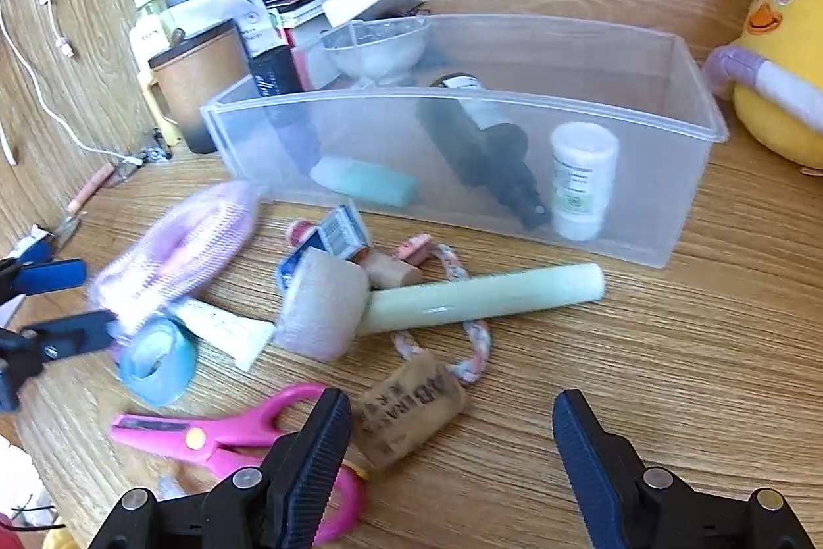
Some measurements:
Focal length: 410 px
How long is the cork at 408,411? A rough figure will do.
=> 4 centimeters.
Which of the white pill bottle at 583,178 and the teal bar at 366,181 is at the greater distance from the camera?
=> That would be the teal bar.
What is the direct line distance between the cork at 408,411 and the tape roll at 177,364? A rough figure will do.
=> Somewhere around 11 centimeters.
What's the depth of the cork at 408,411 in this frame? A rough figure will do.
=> The depth is 13 centimeters.
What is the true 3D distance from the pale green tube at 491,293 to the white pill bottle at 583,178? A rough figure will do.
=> About 6 centimeters apart.
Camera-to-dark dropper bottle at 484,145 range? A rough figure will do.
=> The depth is 15 centimeters.
